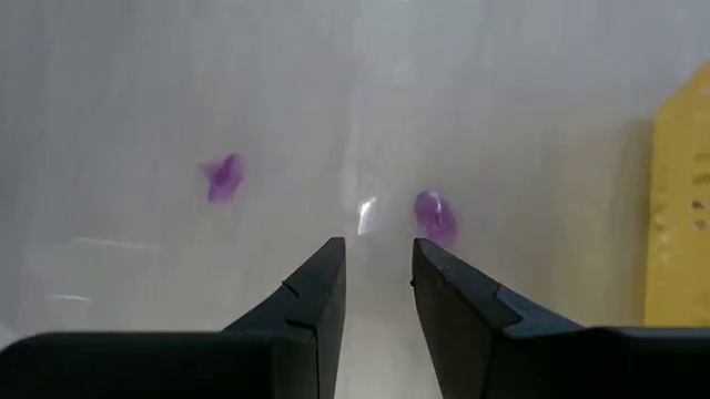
Compute the norm of the vector from the purple trinket near (436, 216) to the surface at (178, 102). Report lengths in millimeters. Number only. 133
Report the point-to-point distance between the surface at (544, 213) and the surface at (293, 38). Report lengths in millimeters. Number only. 134
400 mm: is the surface at (95, 326) farther than that from the camera? no
Compute the depth difference, the surface at (178, 102) minus the surface at (544, 213). Report lengths in millimeters. Number only. 29
How far back from the lens is the purple trinket near (436, 216)? Report lengths in millimeters. Number only. 150
How far do you reckon the surface at (317, 45) is from the surface at (158, 326)? Report lengths in millimeters. Number only. 149
Distance of the surface at (317, 45) from the lens? Report lengths in millimeters. Number only. 165
